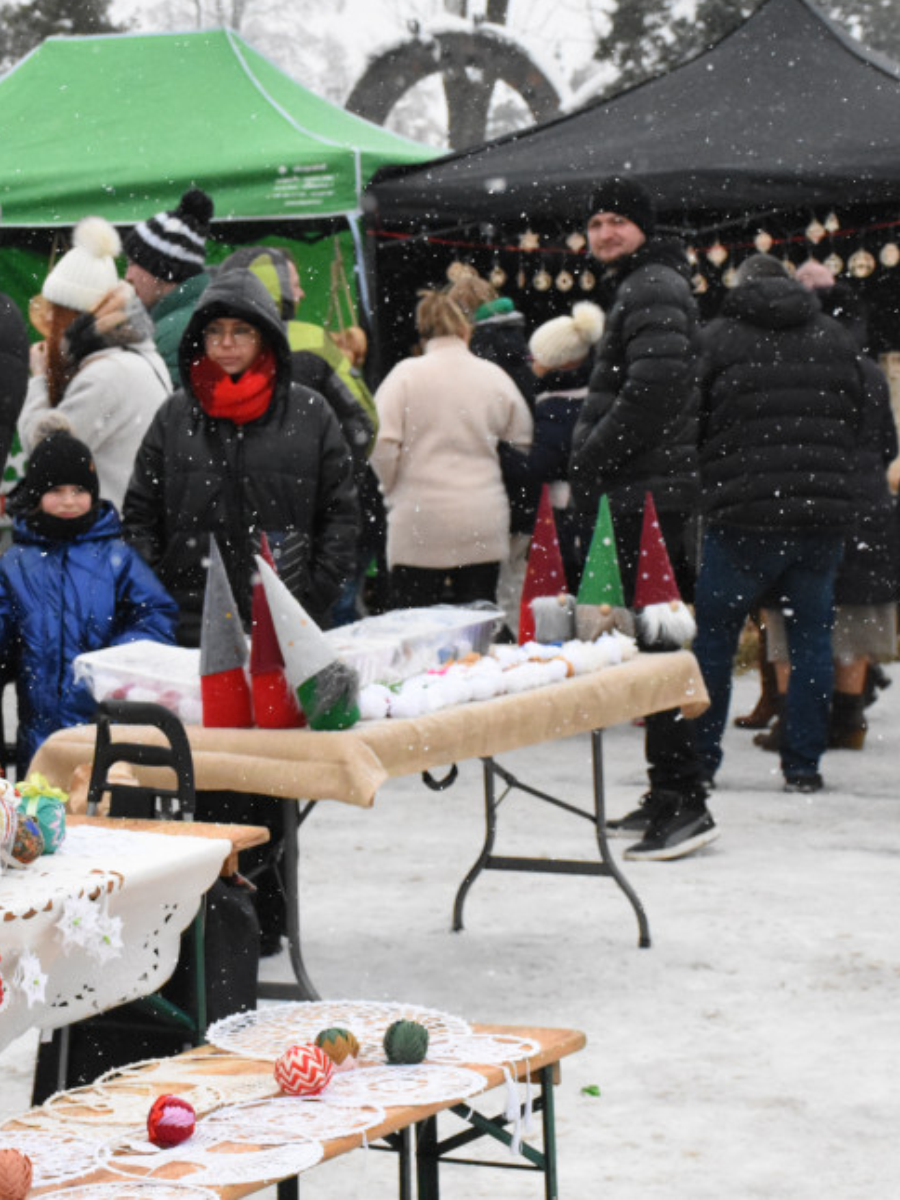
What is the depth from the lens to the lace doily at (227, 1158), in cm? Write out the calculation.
Edges: (112, 1156), (323, 1156)
Real size parallel to the image plane ≈ 30.5 cm
Apparent size = 323 - 112 = 211 px
Focal length ≈ 2120 px
Distance from the camera = focal length * real size / apparent size = 2120 * 30.5 / 211 = 306.4 cm
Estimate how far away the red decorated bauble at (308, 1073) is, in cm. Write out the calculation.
Edges: (273, 1068), (336, 1068)
Real size parallel to the image plane ≈ 10.0 cm
Apparent size = 336 - 273 = 63 px
Distance from the camera = focal length * real size / apparent size = 2120 * 10.0 / 63 = 336.5 cm
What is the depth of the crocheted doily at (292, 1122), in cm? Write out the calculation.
Edges: (212, 1112), (379, 1123)
Real size parallel to the image plane ≈ 25.5 cm
Apparent size = sqrt((379 - 212)^2 + (1123 - 1112)^2) = 167 px
Distance from the camera = focal length * real size / apparent size = 2120 * 25.5 / 167 = 323.7 cm
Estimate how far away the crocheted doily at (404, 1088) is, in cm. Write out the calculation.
Edges: (324, 1091), (487, 1082)
Real size parallel to the image plane ≈ 26.2 cm
Apparent size = sqrt((487 - 324)^2 + (1091 - 1082)^2) = 163 px
Distance from the camera = focal length * real size / apparent size = 2120 * 26.2 / 163 = 340.8 cm
